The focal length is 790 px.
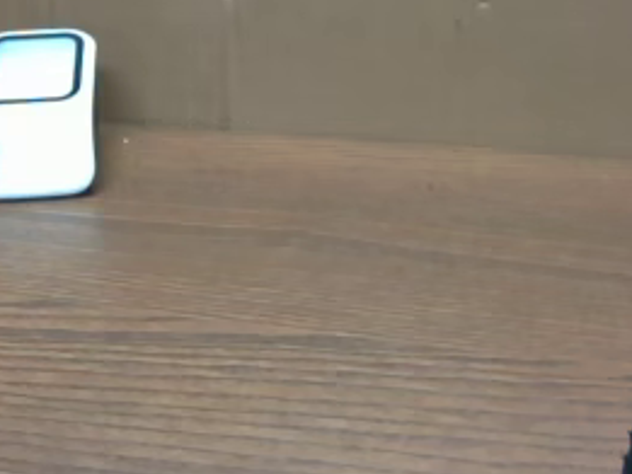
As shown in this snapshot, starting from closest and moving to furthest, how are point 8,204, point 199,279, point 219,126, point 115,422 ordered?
1. point 115,422
2. point 199,279
3. point 8,204
4. point 219,126

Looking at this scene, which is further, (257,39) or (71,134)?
(257,39)

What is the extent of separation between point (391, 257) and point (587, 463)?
0.172 metres

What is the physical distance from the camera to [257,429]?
359 mm

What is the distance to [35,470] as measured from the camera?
13.12 inches

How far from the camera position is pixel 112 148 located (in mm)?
613

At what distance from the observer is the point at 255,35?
0.608m

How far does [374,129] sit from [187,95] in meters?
0.157

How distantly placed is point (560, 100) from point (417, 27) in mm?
120

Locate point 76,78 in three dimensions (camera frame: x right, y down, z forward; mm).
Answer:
(-172, -114, 543)

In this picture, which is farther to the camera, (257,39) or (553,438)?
(257,39)

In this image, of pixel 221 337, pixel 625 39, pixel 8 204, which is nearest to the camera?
pixel 221 337

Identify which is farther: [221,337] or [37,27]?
[37,27]

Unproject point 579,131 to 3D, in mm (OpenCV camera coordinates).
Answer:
(199, -81, 608)

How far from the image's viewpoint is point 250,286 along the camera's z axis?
45.4 centimetres

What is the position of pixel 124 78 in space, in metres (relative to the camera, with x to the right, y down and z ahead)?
(-0.162, -0.134, 0.644)

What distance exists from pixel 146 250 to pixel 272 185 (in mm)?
117

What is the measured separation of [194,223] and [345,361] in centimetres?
16.2

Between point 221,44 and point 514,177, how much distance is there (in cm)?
24.8

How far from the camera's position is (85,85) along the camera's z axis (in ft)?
1.765

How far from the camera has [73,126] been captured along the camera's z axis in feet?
1.696

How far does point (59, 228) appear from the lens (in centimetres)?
50.6

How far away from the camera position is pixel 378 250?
0.492 m
